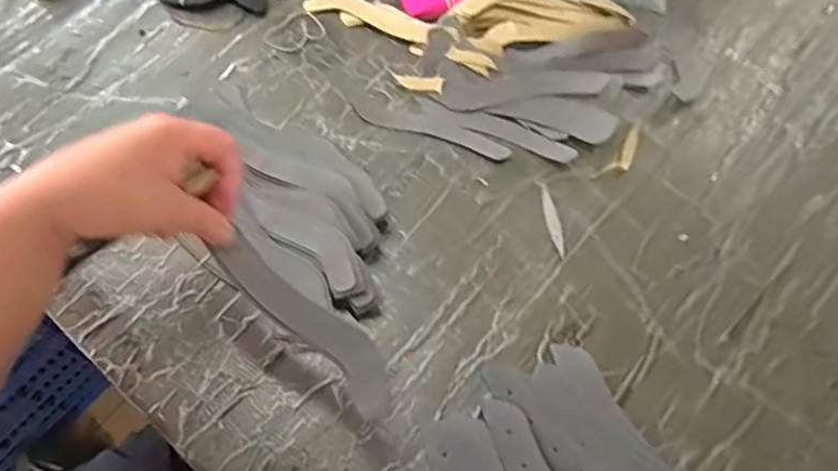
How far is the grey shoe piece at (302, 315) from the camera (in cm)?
38.1
